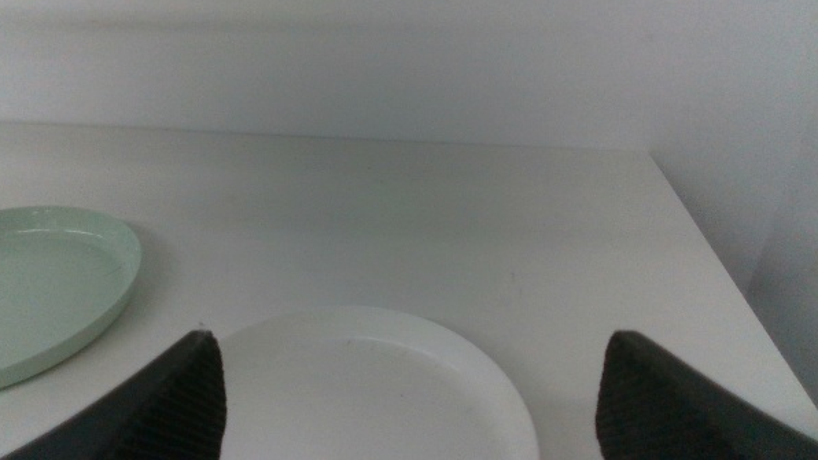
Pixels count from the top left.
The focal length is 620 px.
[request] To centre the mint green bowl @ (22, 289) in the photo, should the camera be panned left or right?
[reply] Left
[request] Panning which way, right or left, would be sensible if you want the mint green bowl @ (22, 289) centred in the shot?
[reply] Left
